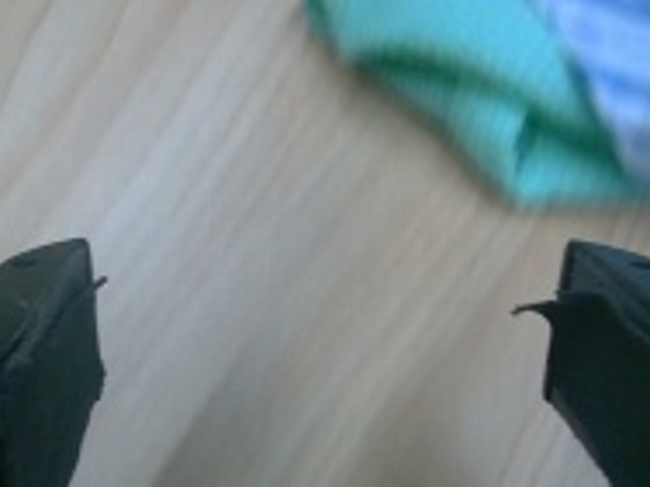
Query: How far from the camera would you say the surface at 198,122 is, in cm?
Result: ~15.5 cm
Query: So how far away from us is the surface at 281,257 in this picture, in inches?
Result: ~5.5 in
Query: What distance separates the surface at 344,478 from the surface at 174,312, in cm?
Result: ~4.2 cm
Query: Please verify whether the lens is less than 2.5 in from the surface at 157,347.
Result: no
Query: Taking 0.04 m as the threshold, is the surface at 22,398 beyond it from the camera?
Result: yes
